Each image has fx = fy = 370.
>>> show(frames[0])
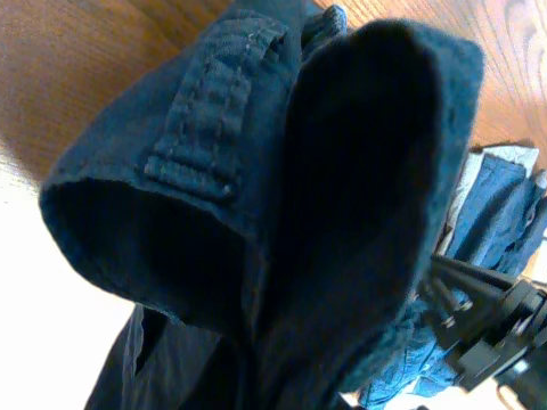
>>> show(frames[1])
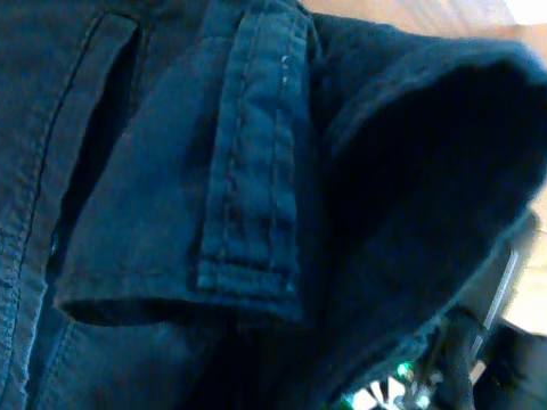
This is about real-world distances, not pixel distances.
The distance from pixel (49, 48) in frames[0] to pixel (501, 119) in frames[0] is 0.622 meters.
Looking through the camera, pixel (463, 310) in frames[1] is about 0.183 meters away.
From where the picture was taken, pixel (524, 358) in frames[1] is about 0.192 meters away.
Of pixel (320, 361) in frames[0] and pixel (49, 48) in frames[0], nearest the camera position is pixel (320, 361) in frames[0].
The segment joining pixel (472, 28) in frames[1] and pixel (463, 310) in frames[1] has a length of 0.587 meters.
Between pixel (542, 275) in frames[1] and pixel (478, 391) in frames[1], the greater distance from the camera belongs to pixel (542, 275) in frames[1].
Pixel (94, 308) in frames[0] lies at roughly 0.270 meters from the camera.
